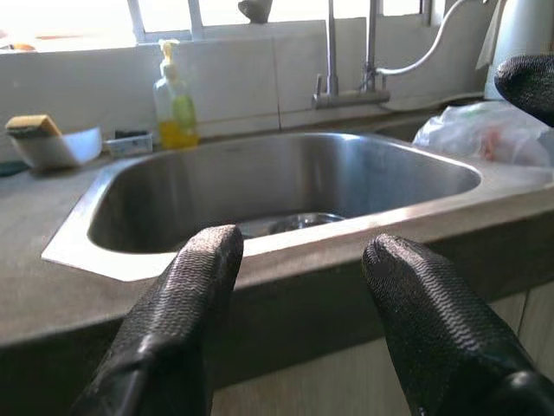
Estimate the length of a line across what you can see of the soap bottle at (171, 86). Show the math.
Physical size ≈ 18.5 cm
Edge pixels: (164, 41), (181, 147)
Apparent size = √((181 - 164)² + (147 - 41)²) = 107 px
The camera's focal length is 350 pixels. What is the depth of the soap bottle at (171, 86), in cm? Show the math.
Depth = focal length × physical size / apparent size = 350 × 18.5 / 107 = 60.5 cm
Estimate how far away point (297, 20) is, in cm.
77.7
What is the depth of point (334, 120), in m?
0.813
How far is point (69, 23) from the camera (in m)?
0.734
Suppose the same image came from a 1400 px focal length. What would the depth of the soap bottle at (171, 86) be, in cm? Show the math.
Depth = focal length × physical size / apparent size = 1400 × 18.5 / 107 = 242.1 cm
